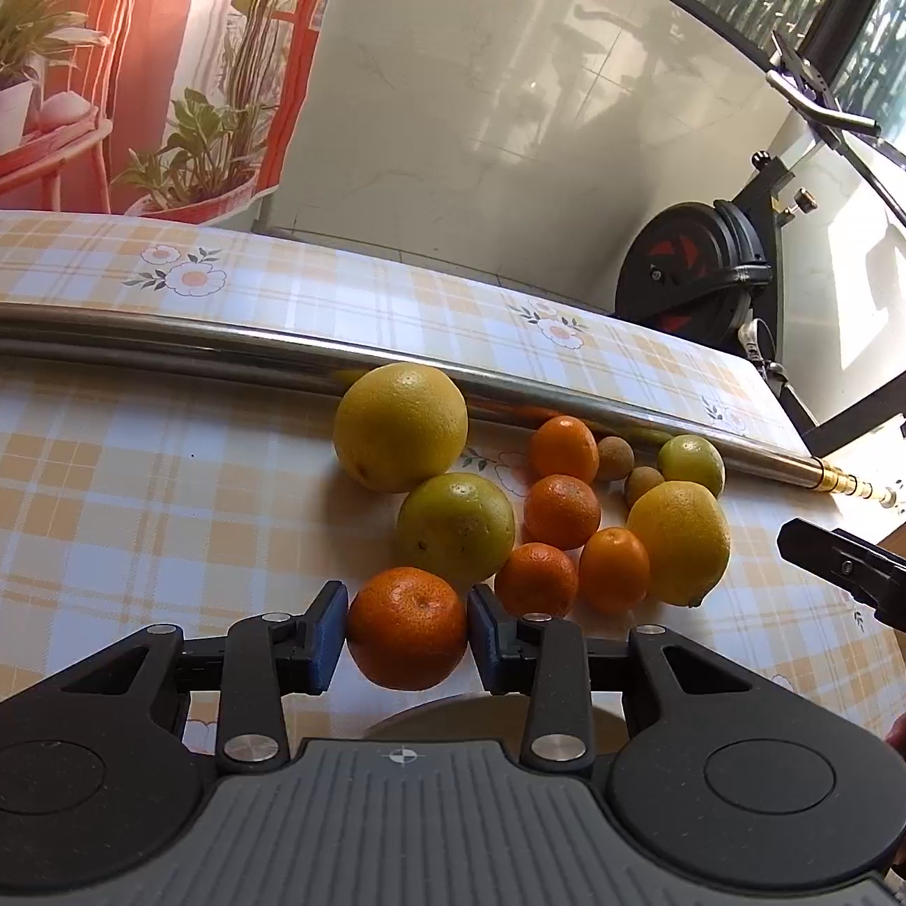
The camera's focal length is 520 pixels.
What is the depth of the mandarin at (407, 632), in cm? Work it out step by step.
Physical size ≈ 3.3 cm
Opposite edges: (407, 566), (407, 691)
Size in the image = 691 - 566 = 125 px
Distance = focal length · physical size / size in the image = 520 · 3.3 / 125 = 13.7 cm
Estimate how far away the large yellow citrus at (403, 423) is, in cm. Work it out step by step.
Physical size ≈ 5.9 cm
Opposite edges: (337, 456), (462, 395)
Size in the image = √((462 - 337)² + (456 - 395)²) = 139 px
Distance = focal length · physical size / size in the image = 520 · 5.9 / 139 = 22.1 cm
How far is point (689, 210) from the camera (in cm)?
103.0
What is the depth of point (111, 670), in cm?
7.9
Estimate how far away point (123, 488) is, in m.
0.197
